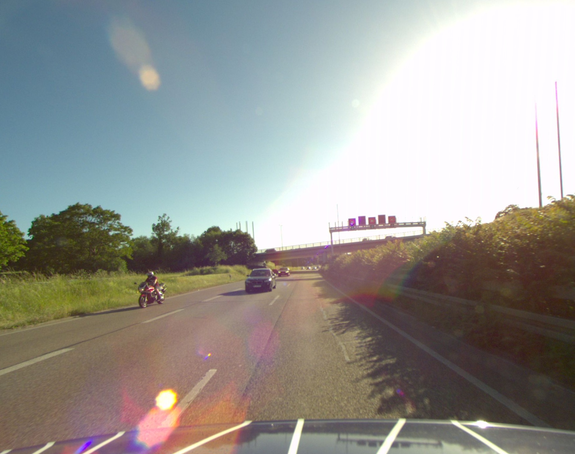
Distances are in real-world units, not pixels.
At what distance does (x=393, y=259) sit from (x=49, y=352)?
1076 centimetres

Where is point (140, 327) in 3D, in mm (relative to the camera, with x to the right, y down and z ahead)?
(-4496, 3117, 9122)

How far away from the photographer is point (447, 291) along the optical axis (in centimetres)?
705

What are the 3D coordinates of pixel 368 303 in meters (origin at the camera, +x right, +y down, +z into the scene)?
(3.61, 3.38, 12.69)

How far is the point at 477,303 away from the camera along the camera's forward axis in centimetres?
595

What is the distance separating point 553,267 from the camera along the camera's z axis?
168 inches

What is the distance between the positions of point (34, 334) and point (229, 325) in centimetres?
584

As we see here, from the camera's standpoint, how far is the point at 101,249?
62.6 metres

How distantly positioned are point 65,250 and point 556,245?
77203 mm

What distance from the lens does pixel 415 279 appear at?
8473 millimetres

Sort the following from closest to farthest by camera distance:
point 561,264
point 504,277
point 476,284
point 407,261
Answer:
point 561,264
point 504,277
point 476,284
point 407,261

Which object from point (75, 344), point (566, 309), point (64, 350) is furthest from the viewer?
point (75, 344)

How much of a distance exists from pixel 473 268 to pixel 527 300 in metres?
1.89

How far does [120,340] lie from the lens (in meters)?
7.53

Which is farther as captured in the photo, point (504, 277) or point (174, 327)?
point (174, 327)

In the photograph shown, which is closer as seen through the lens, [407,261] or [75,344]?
[75,344]

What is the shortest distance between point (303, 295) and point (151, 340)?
35.9ft

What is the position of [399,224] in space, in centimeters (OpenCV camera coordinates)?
(2041, -40, 5353)

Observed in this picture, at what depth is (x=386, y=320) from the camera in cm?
856

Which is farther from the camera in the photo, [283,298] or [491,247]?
[283,298]

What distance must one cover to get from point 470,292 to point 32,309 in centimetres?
1540

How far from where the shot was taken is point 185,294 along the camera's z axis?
69.8ft

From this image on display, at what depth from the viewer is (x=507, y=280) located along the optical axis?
16.1ft
